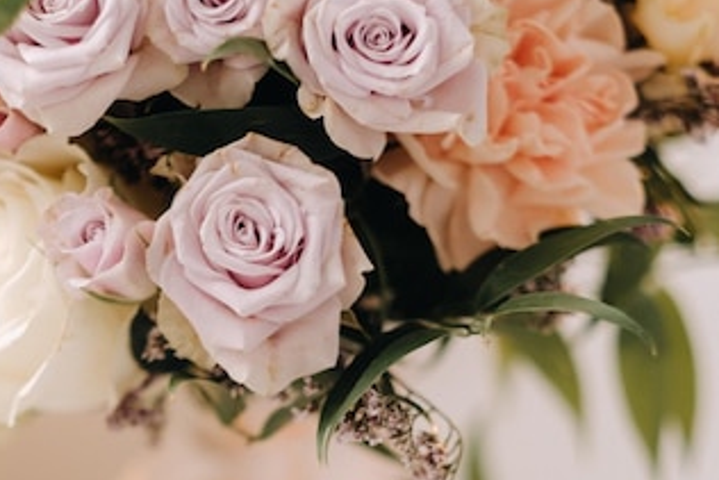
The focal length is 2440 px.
(1) what is distance of the green leaf at pixel (226, 130) to the camera
I need it in mm.
Solution: 530 millimetres
(2) What distance separates the lavender rose at pixel (260, 262) from the camera in mm?
Solution: 512 millimetres
(3) I need to know if the surface at (64, 101) is closer than 1000 millimetres to the camera. (yes/no)
Solution: yes
(4) camera to the surface at (554, 89) distance pls
I need it in mm.
Solution: 556 millimetres
